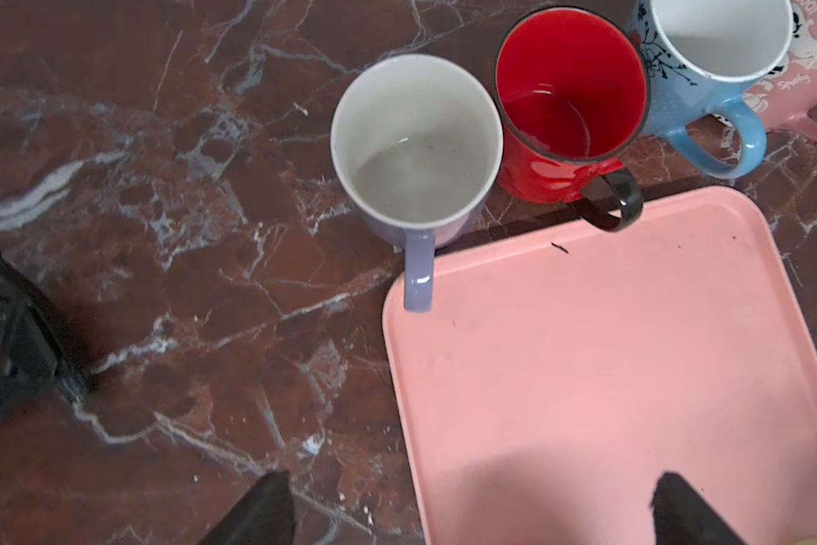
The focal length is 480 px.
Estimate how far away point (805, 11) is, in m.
0.258
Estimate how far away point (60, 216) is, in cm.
29.8
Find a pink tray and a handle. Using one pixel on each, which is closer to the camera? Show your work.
Pink tray: pixel (597, 365), depth ≈ 31.0 cm
Handle: pixel (417, 238), depth ≈ 24.2 cm
Comparison: 24.2 < 31.0
Answer: handle
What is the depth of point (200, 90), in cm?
32.5
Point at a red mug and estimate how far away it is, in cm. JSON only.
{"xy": [569, 65], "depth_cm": 30.8}
